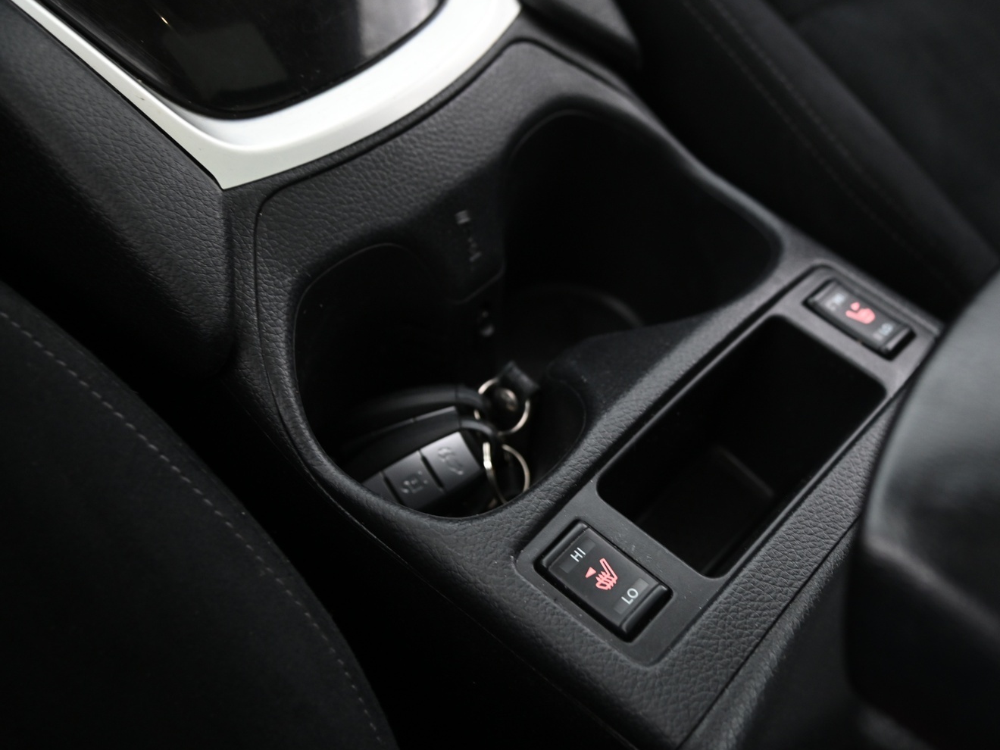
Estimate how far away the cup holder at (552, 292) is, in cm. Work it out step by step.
Endpoints: (336, 465), (667, 160)
Actual span ≈ 16.3 cm
Span in the image = √((667 - 336)² + (465 - 160)²) = 450 px
Focal length ≈ 1500 px
Distance = focal length × actual span / span in the image = 1500 × 16.3 / 450 = 54.3 cm
